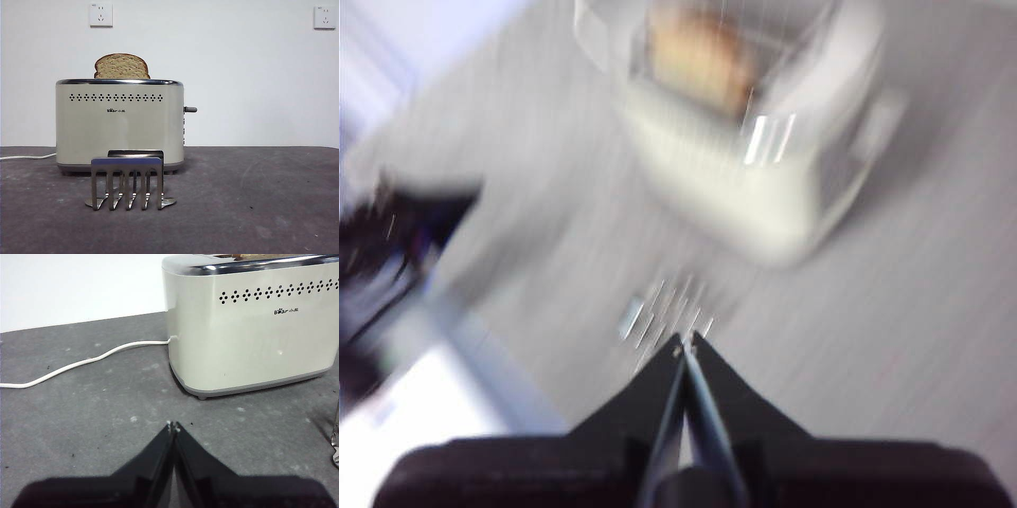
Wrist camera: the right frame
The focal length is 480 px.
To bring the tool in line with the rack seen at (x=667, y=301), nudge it left.
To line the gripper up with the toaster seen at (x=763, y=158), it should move 6 centimeters to the right and 0 centimeters up.
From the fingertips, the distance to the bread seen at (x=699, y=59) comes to 38 centimeters.
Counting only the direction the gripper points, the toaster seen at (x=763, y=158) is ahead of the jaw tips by 29 centimeters.
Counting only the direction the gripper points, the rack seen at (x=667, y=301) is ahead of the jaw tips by 38 centimeters.
